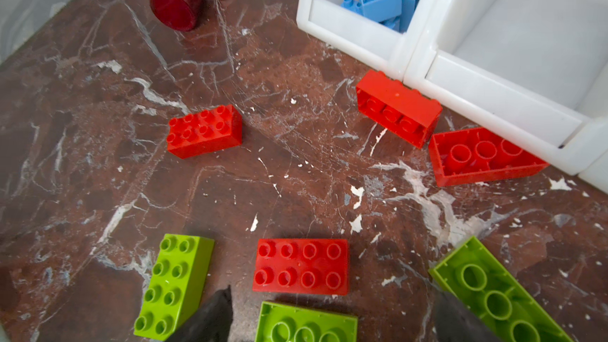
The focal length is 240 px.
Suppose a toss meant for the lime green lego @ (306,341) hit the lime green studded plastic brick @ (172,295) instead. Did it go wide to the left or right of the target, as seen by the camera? left
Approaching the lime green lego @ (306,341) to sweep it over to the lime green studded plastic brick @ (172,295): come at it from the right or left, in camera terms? right
